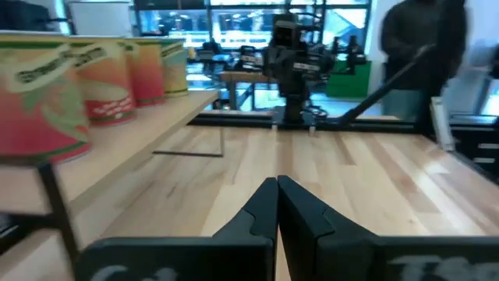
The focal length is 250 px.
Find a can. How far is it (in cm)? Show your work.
Pixel: (101, 65)
Endpoints: (96, 36), (111, 124)
Apparent size = √((111 - 96)² + (124 - 36)²) = 89 px
Physical size ≈ 9.7 cm
Distance = focal length × physical size / apparent size = 250 × 9.7 / 89 = 27.2 cm
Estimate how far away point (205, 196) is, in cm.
42.5
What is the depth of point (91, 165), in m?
0.199
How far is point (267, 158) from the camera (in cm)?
55.9
